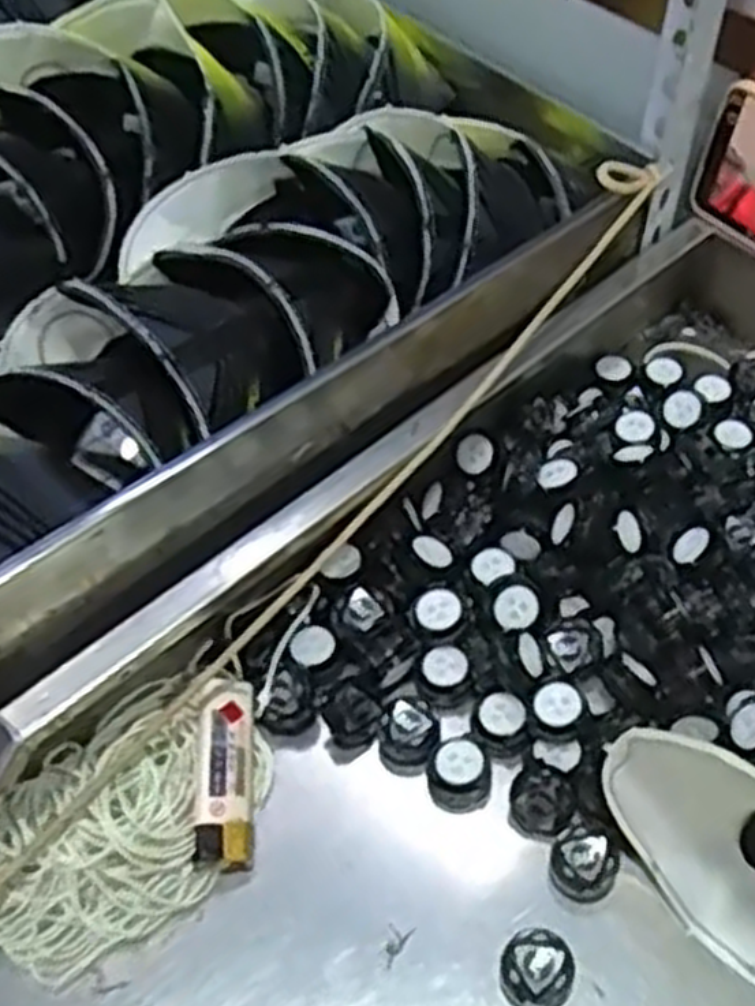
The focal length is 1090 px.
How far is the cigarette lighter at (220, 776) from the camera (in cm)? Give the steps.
Edge pixels: (228, 681), (222, 872)
Actual size ≈ 8.0 cm
Size in pixels = √((228 − 222)² + (872 − 681)²) = 191 px
Distance from the camera = focal length × actual size / size in pixels = 1090 × 8.0 / 191 = 45.7 cm
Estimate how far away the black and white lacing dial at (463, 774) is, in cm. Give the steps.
Edge pixels: (459, 736), (459, 813)
Actual size ≈ 3.3 cm
Size in pixels = 813 − 736 = 77 px
Distance from the camera = focal length × actual size / size in pixels = 1090 × 3.3 / 77 = 46.7 cm
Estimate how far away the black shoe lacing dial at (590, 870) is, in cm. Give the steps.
Edge pixels: (585, 825), (585, 904)
Actual size ≈ 3.2 cm
Size in pixels = 904 − 825 = 79 px
Distance from the camera = focal length × actual size / size in pixels = 1090 × 3.2 / 79 = 44.2 cm
